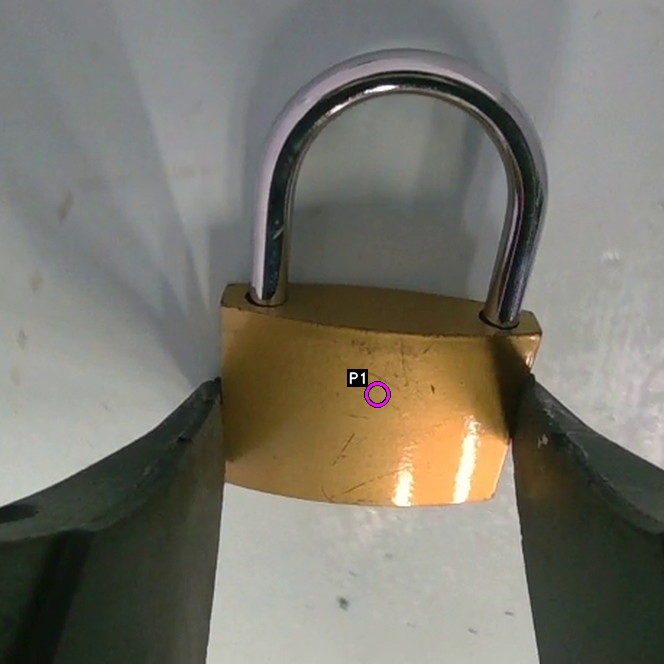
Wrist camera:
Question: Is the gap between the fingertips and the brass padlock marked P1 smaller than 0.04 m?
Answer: Yes.

